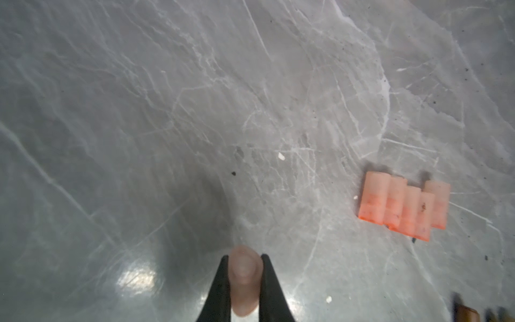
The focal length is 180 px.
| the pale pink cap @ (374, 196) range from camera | 5in |
